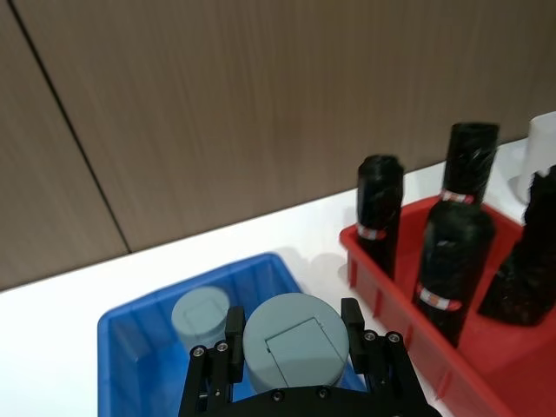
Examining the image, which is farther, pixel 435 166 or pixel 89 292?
pixel 435 166

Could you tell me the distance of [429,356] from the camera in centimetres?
28.5

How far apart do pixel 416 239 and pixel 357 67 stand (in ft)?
0.79

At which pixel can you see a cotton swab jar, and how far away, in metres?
[291,340], 0.166 metres

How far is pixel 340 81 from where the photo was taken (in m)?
0.47

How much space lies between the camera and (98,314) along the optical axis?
40.2 cm

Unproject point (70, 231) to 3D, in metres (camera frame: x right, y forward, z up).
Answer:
(-0.268, 0.437, -0.036)

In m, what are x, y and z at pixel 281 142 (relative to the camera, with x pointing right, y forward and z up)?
(0.003, 0.483, 0.085)

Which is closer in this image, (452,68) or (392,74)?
(392,74)

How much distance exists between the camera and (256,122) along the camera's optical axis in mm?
454

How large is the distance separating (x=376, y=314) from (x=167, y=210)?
11.86 inches

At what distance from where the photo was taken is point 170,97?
399 mm

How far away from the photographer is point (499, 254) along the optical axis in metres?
0.39

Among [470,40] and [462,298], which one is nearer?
[462,298]

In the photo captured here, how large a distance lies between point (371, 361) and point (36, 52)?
0.40m

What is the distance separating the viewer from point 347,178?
562 mm

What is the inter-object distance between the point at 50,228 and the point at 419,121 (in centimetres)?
55.3

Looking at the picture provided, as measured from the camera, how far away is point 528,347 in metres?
0.32
